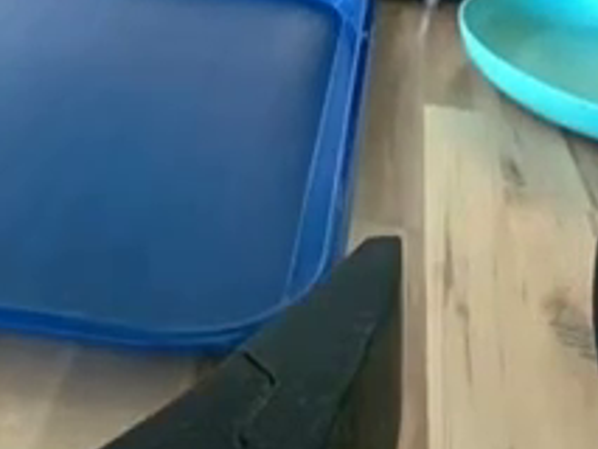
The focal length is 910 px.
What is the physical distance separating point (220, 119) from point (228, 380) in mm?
454

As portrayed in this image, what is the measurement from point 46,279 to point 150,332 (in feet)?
0.236

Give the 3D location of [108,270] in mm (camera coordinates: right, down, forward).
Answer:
(-78, 18, 397)

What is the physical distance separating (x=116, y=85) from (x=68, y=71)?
31 mm

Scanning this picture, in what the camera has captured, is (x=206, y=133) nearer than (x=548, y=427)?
No

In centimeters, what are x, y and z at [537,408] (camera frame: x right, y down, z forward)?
(9.4, 7.2, 35.5)

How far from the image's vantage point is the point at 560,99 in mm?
530

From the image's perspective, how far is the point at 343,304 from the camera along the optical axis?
8.7 cm

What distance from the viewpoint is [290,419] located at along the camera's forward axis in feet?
0.216

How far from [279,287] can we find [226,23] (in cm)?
29.5

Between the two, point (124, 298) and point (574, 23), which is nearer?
point (124, 298)

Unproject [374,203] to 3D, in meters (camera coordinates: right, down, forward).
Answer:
(0.040, -0.011, 0.468)

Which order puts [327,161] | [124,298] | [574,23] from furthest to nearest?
[574,23] → [327,161] → [124,298]

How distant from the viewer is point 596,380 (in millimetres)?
371

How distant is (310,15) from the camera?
2.182 feet

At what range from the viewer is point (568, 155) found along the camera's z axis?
532mm

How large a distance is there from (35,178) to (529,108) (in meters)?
0.292

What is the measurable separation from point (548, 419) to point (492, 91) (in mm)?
302

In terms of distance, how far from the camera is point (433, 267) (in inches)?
16.76

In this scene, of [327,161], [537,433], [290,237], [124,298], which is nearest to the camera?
[537,433]

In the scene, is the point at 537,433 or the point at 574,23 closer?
the point at 537,433

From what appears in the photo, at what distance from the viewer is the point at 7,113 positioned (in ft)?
1.632

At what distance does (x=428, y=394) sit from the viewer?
0.356 metres
